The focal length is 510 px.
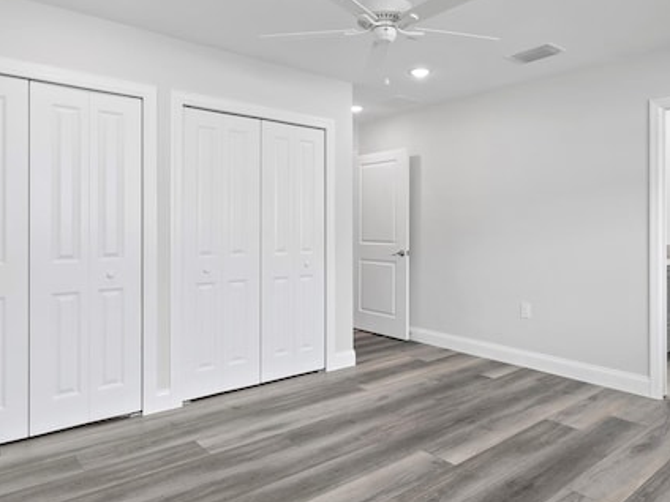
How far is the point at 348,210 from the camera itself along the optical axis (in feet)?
14.9

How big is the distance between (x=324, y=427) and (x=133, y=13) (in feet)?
9.13

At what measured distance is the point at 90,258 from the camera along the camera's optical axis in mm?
3267

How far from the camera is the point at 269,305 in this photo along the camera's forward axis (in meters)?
4.06

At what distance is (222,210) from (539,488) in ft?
8.76

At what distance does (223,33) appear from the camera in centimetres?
341

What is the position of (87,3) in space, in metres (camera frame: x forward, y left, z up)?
(3.03, 1.43, 1.45)

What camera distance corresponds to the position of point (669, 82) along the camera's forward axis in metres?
3.40

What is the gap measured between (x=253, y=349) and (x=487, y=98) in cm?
310

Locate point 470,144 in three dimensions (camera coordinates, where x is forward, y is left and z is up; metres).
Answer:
(4.88, -1.34, 1.05)

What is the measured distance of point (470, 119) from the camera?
4865 millimetres

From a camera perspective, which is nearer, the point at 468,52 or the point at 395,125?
the point at 468,52

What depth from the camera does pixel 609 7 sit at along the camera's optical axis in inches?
110

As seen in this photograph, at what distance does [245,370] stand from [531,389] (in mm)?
2175

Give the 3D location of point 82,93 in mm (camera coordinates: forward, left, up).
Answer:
(3205, 1528, 966)

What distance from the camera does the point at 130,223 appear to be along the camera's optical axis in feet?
11.2

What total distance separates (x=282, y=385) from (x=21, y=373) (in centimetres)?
171

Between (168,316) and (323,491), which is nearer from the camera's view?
(323,491)

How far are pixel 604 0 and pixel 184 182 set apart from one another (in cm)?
288

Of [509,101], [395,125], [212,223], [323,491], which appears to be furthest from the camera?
[395,125]

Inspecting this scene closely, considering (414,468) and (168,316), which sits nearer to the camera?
(414,468)

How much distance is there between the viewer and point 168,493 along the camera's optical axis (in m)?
2.48

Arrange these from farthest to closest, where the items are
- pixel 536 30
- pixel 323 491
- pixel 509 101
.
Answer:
pixel 509 101 → pixel 536 30 → pixel 323 491
